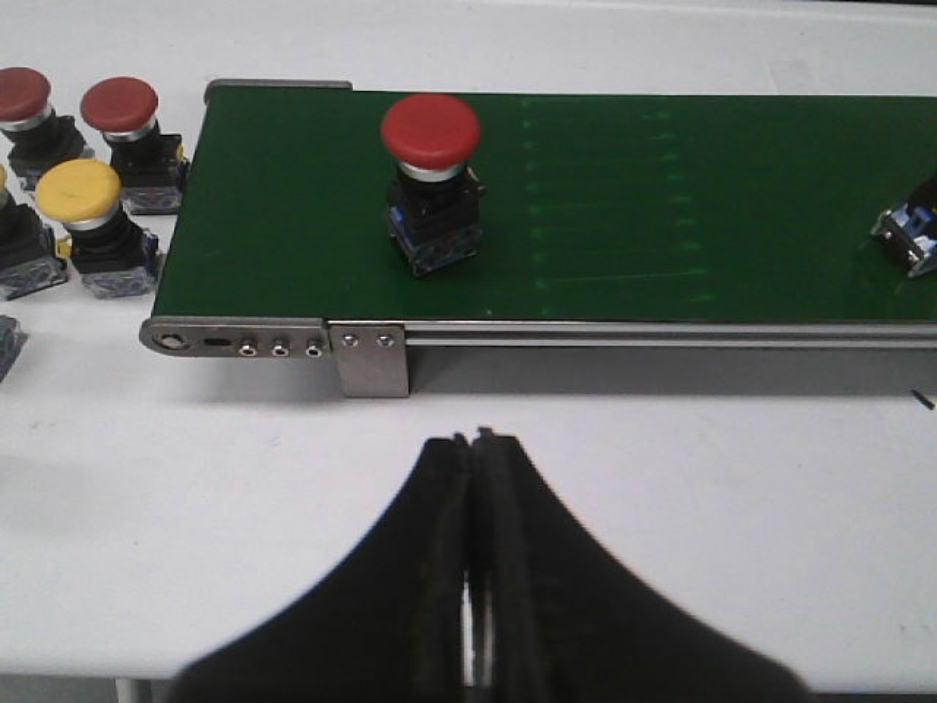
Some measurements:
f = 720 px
The 3D distance between the green conveyor belt at column 707, row 208 and the red button at column 431, row 131 comes to 153 millimeters.
In this photo, of the yellow button at column 76, row 191 and the red button at column 431, row 131, the more distant one is the yellow button.
From the image, the width of the red button at column 431, row 131 is estimated at 39 millimeters.
From where the picture was taken, the green conveyor belt is about 356 millimeters away.
